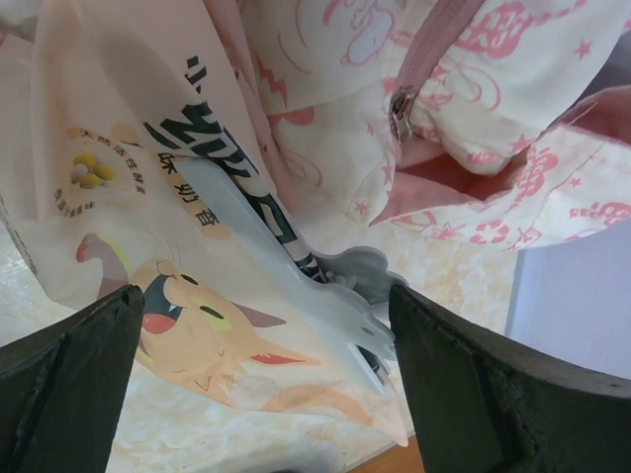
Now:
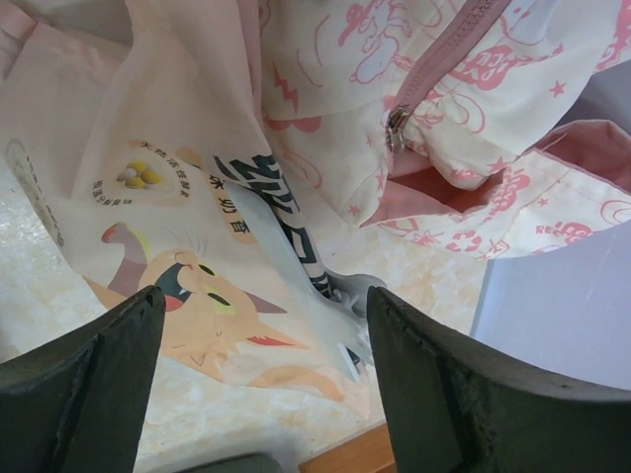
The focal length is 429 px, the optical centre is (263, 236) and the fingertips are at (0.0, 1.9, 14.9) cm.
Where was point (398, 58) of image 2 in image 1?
[394, 34]
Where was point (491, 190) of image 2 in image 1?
[514, 173]
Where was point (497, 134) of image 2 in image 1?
[516, 108]
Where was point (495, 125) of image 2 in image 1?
[512, 98]
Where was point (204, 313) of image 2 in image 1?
[199, 330]
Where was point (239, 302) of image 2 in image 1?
[233, 315]
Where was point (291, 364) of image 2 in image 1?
[305, 383]
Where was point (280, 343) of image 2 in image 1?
[288, 361]
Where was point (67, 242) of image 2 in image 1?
[40, 270]
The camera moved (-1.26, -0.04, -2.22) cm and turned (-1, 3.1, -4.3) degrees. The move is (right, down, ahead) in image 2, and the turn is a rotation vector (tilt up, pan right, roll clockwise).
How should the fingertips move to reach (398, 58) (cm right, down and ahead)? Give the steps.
Same point in image 1: (394, 34)
Lens distortion: small
Corrected for the turn = (394, 34) rotated by (1, -3.1, 4.3) degrees = (385, 38)
Disparity in y = 38 − 58 = -20 px
Pixels from centre = 38 − 236 = -198 px
Depth = (focal length × move down − pixels from centre × move ahead) / disparity = (429 × (-0.04) − (-198) × (-2.22)) / (-20) = (-17.16 − 439.56) / (-20) = -456.72 / (-20) = 22.8 cm
Right of the camera = (x − centre x) × depth / focal length = (398 − 263) × 22.8 / 429 = 7.2 cm
Down from the camera = (y − centre y) × depth / focal length = (58 − 236) × 22.8 / 429 = -9.5 cm
Offset = (right, down, depth) − fingertips = (7.2, -9.5, 22.8) − (0.0, 1.9, 14.9) = (7.2, -11.4, 7.9) cm
Between the fingers? no
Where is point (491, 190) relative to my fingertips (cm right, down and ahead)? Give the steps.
Same point in image 1: (514, 173)
Lens distortion: small
Corrected for the turn = (514, 173) rotated by (1, -3.1, 4.3) degrees = (488, 185)
Disparity in y = 185 − 190 = -5 px, too small to triangulate
Estimated depth ≈ 28.2 cm
Right of the camera = (x − centre x) × depth / focal length = (491 − 263) × 28.2 / 429 = 15.0 cm
Down from the camera = (y − centre y) × depth / focal length = (190 − 236) × 28.2 / 429 = -3.0 cm
Offset = (right, down, depth) − fingertips = (15.0, -3.0, 28.2) − (0.0, 1.9, 14.9) = (15.0, -4.9, 13.3) cm
Between the fingers? no
